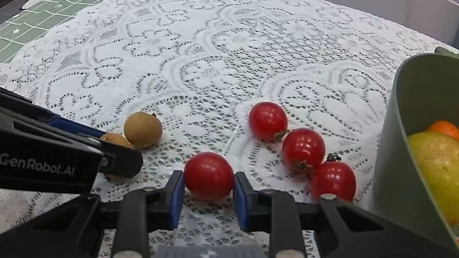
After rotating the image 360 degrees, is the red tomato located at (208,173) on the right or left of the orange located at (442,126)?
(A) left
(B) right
(A)
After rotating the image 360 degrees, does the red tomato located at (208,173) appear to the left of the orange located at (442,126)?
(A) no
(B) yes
(B)
